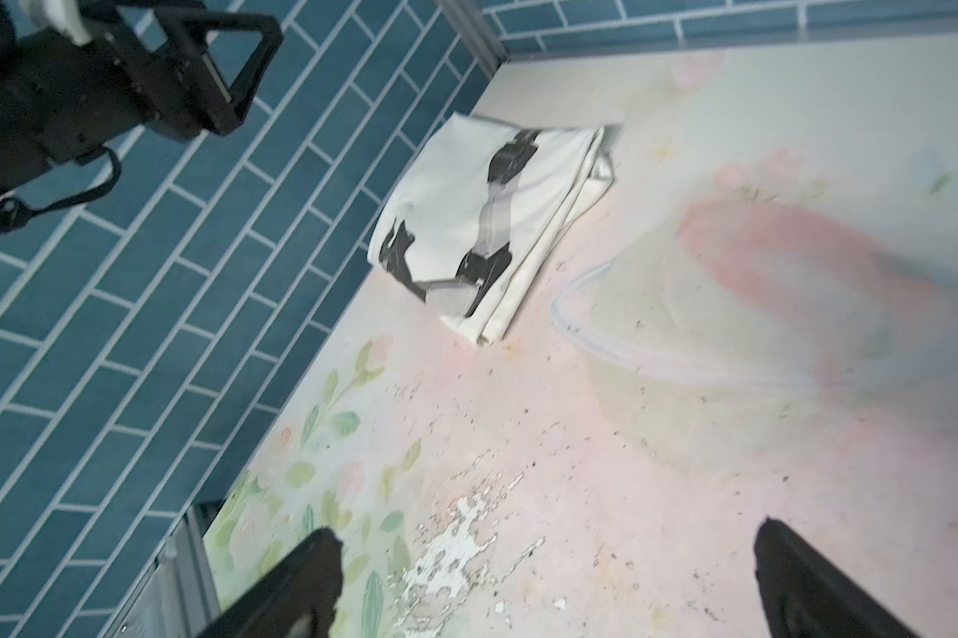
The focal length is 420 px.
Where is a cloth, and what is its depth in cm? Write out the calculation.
Location: (495, 188)
Endpoints: (422, 299), (542, 129)
Size in pixels = sqrt((542 - 422)**2 + (299 - 129)**2) = 208 px
Real size ~ 21.6 cm
Depth = focal length * real size / size in pixels = 420 * 21.6 / 208 = 43.6 cm
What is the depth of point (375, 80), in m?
0.564
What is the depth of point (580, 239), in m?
0.399
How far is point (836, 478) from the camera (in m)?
0.229
